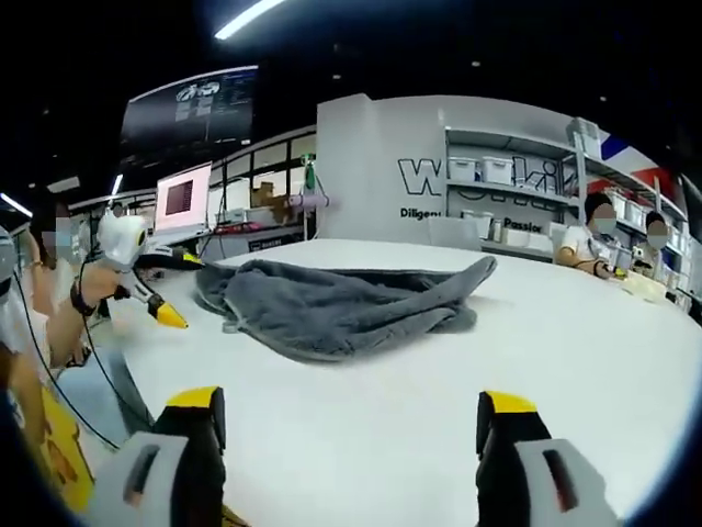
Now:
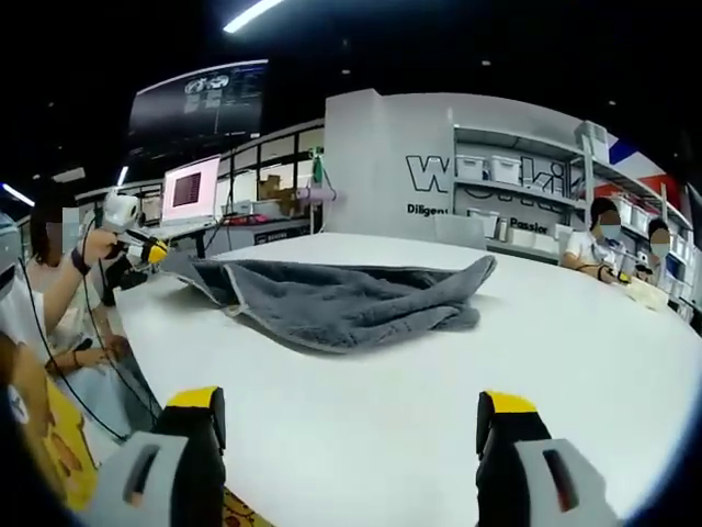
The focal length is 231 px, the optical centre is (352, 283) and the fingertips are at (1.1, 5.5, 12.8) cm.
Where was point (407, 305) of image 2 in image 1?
[404, 309]
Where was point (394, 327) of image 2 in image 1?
[391, 331]
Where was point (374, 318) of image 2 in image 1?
[370, 324]
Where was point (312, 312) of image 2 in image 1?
[309, 319]
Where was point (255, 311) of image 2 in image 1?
[251, 323]
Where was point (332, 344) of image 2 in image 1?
[329, 352]
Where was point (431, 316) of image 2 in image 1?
[428, 319]
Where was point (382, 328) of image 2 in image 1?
[379, 333]
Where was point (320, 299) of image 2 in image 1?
[318, 305]
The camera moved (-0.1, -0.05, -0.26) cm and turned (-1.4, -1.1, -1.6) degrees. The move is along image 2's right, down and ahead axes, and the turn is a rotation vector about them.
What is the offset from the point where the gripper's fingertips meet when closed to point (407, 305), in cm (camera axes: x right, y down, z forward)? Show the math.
In image 1: (404, 309)
Lens distortion: small
With the camera's turn undone = (404, 309) rotated by (1.4, 1.1, 1.6) degrees = (408, 305)
Shift in x = 408 - 407 = 1 px, too small to triangulate
Estimated depth ≈ 30.3 cm
Right of the camera ≈ 7.4 cm
Down from the camera ≈ 3.0 cm
From the fingertips = (right, down, depth) - fingertips = (7.4, 3.0, 30.3) - (1.1, 5.5, 12.8) = (6.3, -2.5, 17.5) cm
Would the fingertips close on that exact spot? no
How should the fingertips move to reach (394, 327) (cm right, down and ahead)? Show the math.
In image 1: (391, 331)
Lens distortion: small
With the camera's turn undone = (391, 331) rotated by (1.4, 1.1, 1.6) degrees = (394, 326)
Shift in y = 326 - 327 = -1 px, too small to triangulate
Estimated depth ≈ 27.4 cm
Right of the camera ≈ 5.1 cm
Down from the camera ≈ 5.4 cm
From the fingertips = (right, down, depth) - fingertips = (5.1, 5.4, 27.4) - (1.1, 5.5, 12.8) = (4.0, -0.1, 14.6) cm
Would the fingertips close on that exact spot? no
